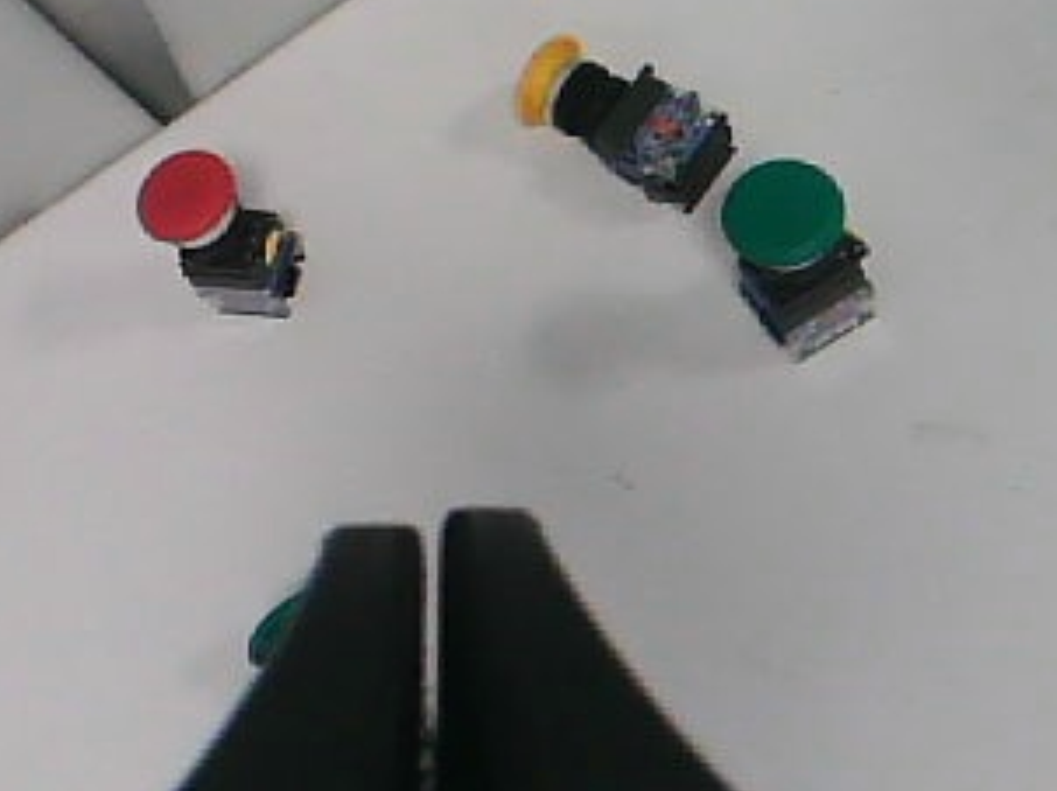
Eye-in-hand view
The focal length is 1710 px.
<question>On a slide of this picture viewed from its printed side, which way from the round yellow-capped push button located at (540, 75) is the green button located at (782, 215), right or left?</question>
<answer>right</answer>
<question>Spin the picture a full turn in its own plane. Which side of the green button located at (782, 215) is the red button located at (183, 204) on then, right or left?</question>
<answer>left</answer>
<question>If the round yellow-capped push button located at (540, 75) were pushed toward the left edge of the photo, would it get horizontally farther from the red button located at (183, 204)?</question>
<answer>no</answer>
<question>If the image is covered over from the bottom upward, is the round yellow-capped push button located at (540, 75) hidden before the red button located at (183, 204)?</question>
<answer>no</answer>
